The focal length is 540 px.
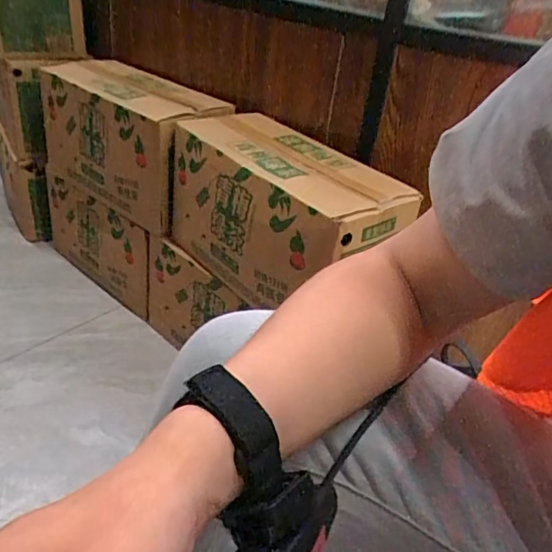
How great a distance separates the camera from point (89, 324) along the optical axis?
3.641 ft

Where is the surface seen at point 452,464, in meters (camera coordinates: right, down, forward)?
(0.121, 0.130, 0.369)

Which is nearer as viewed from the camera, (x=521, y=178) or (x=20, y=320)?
(x=521, y=178)

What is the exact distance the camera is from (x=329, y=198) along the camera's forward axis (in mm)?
700

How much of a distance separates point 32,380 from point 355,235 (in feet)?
2.15

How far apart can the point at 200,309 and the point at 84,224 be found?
0.40 m

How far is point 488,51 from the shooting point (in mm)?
782

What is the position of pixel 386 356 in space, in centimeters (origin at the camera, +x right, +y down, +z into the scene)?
(6.9, 5.0, 33.4)

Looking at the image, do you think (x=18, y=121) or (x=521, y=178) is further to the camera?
(x=18, y=121)

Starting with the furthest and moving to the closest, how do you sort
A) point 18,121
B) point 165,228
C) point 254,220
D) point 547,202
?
1. point 18,121
2. point 165,228
3. point 254,220
4. point 547,202

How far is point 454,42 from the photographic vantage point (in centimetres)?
76.8

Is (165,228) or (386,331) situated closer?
(386,331)

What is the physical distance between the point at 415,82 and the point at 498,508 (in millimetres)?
611

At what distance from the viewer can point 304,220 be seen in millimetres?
695

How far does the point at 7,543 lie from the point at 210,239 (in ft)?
2.32

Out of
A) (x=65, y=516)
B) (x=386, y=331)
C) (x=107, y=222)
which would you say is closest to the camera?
(x=65, y=516)

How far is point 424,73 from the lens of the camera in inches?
30.52

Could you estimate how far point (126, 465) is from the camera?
0.21 meters

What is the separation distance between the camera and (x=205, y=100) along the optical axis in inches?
38.80

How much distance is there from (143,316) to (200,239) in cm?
34.3

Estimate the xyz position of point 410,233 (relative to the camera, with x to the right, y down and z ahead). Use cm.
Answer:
(9.5, -3.0, 38.2)

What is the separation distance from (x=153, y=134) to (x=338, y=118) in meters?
0.31

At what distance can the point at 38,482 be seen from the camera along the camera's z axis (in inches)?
31.65
